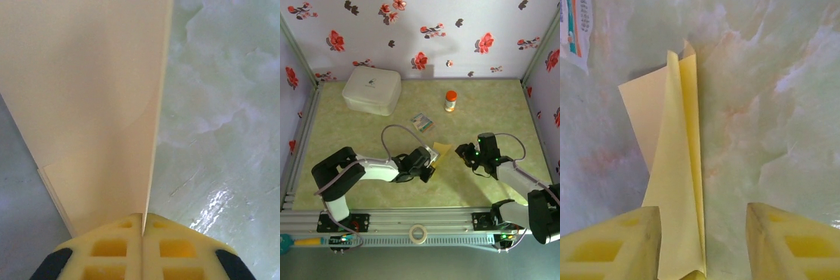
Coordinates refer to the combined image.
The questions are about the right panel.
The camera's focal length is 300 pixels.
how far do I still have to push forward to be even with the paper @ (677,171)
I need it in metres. 0.070
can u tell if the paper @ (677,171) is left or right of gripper left
